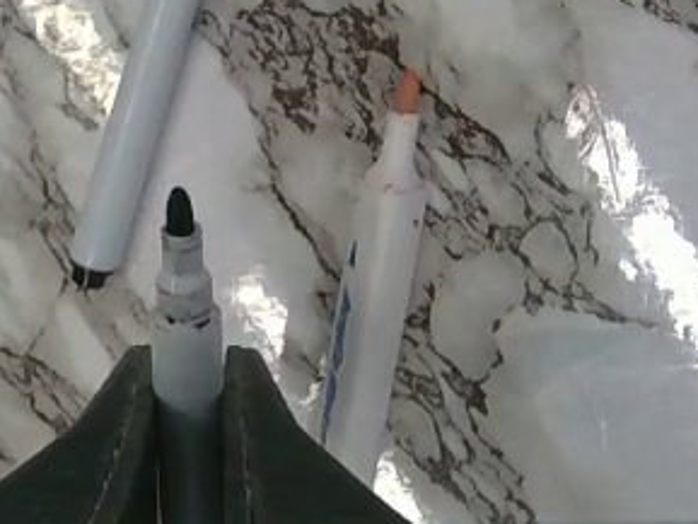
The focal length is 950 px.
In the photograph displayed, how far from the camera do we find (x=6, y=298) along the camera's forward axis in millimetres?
193

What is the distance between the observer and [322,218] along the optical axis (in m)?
0.180

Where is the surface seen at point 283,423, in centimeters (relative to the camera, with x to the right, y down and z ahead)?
(-0.8, 1.9, 10.9)

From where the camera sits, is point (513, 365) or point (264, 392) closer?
point (264, 392)

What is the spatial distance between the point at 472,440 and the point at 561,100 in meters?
0.068

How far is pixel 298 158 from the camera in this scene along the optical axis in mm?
177

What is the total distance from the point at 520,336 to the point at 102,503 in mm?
112

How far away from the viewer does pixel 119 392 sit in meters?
0.120

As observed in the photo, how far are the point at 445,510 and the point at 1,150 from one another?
0.115 metres

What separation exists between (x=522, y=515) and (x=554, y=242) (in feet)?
0.188

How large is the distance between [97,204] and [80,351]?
0.035 m

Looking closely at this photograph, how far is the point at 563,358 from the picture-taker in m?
0.184

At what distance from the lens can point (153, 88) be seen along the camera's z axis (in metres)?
0.172

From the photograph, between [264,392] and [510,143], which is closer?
[264,392]

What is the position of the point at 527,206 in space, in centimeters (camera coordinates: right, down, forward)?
(3.2, -1.0, 17.6)

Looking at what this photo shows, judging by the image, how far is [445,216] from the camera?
7.00 inches

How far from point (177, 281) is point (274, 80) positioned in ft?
0.227

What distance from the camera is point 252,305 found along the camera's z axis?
187 mm

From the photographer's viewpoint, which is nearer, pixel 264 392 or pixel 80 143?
pixel 264 392

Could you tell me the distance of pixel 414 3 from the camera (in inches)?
6.54

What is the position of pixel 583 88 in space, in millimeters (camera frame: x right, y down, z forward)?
(40, -30, 168)
